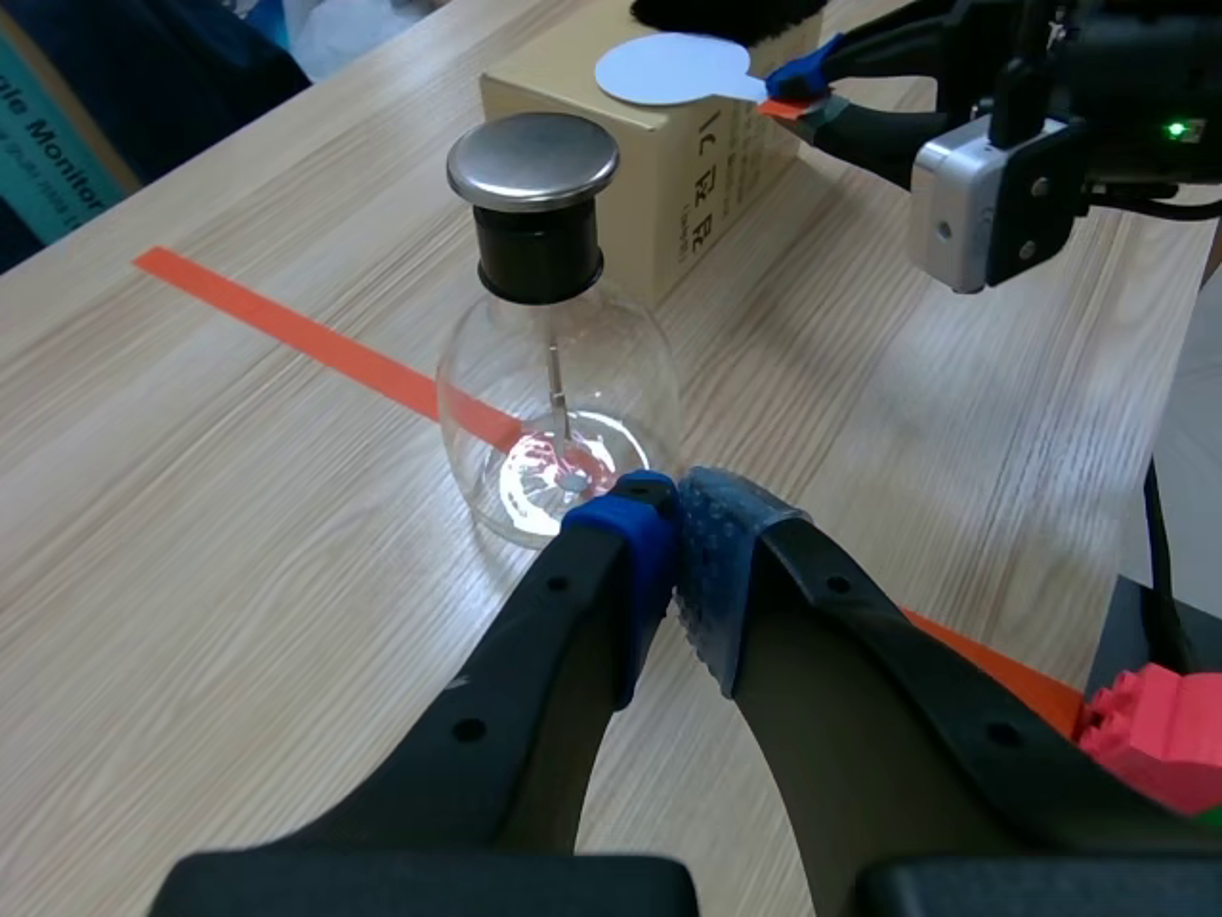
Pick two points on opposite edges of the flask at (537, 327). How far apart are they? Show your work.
True span ≈ 6.9 cm
Edge pixels: (443, 351), (632, 304)
Span in pixels = sqrt((632 - 443)^2 + (351 - 304)^2) = 195 px
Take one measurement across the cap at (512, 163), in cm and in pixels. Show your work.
True span ≈ 4.8 cm
Edge pixels: (447, 163), (617, 163)
Span in pixels = 617 - 447 = 170 px
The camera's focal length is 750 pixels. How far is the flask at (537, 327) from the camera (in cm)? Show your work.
Depth = focal length * true span / span in pixels = 750 * 6.9 / 195 = 26.5 cm
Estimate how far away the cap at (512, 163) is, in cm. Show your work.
Depth = focal length * true span / span in pixels = 750 * 4.8 / 170 = 21.2 cm
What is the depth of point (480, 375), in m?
0.255
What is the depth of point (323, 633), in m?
0.294
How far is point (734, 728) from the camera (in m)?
0.266
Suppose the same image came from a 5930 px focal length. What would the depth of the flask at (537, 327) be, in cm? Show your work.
Depth = focal length * true span / span in pixels = 5930 * 6.9 / 195 = 209.8 cm
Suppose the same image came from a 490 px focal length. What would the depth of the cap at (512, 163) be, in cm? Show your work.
Depth = focal length * true span / span in pixels = 490 * 4.8 / 170 = 13.8 cm
